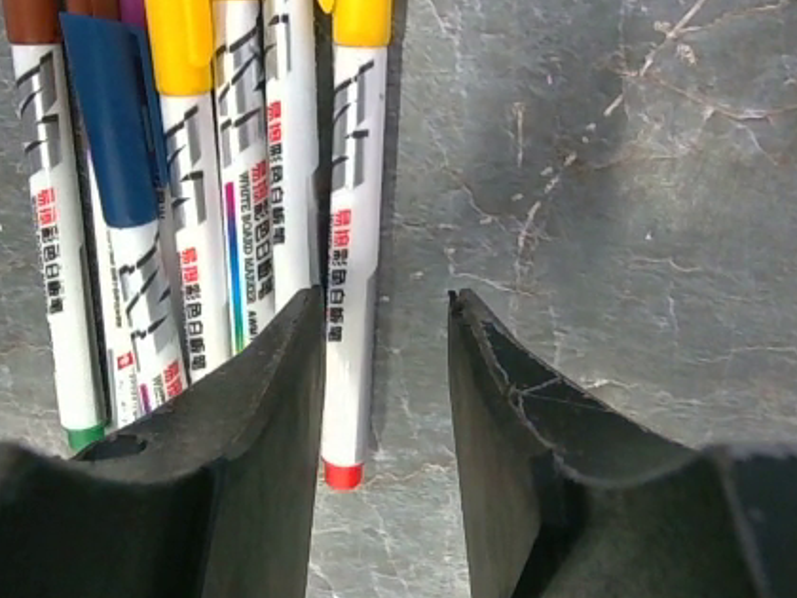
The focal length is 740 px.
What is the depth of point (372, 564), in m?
0.187
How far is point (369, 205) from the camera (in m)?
0.152
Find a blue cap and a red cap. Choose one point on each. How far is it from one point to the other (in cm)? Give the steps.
Blue cap: at (111, 56), depth ≈ 14.0 cm
Red cap: at (342, 475), depth ≈ 17.0 cm
Offset in the image plane ≈ 9.9 cm
Depth offset = 17.0 − 14.0 = 3.0 cm
Distance = √(offset in the image plane² + depth offset²) = √(9.9² + 3.0²) = 10.3 cm
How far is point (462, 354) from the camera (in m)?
0.120
